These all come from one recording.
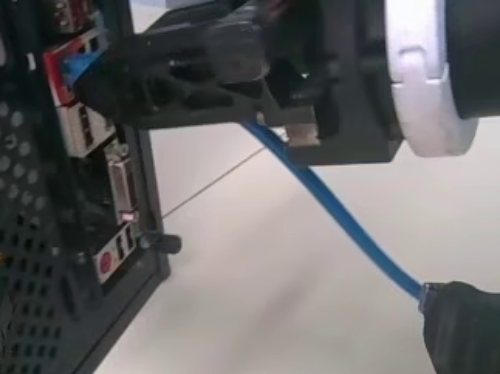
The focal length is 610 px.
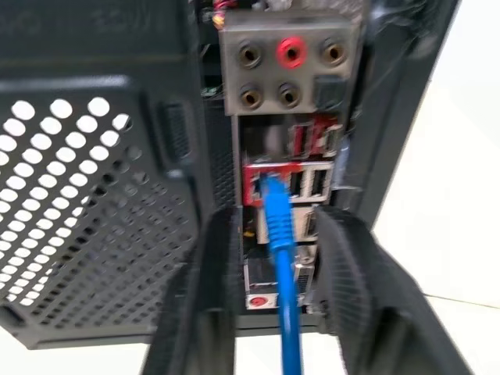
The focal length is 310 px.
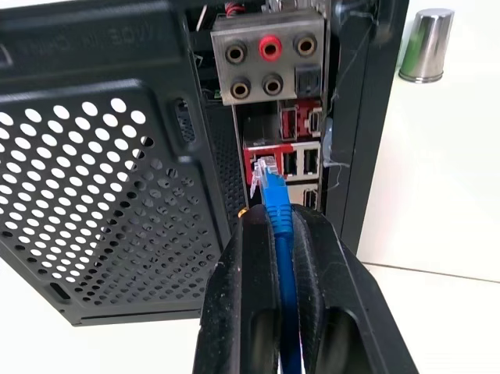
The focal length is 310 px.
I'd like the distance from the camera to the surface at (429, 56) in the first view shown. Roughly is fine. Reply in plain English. Estimated at 13 cm.
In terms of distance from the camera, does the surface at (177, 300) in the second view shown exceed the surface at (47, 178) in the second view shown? no
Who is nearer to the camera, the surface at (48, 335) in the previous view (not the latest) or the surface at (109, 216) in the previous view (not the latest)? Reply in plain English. I'd say the surface at (109, 216) in the previous view (not the latest).
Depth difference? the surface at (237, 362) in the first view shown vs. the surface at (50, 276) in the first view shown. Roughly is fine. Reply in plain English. By about 4 cm.
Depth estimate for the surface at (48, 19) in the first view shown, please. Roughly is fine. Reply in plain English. About 20 cm.
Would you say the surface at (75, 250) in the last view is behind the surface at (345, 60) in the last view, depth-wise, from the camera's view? yes
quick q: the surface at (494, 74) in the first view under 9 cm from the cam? no
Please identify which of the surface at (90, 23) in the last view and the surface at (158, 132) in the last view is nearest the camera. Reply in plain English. The closer one is the surface at (90, 23) in the last view.
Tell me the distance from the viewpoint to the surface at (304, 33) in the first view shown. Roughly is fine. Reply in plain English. Around 15 cm.
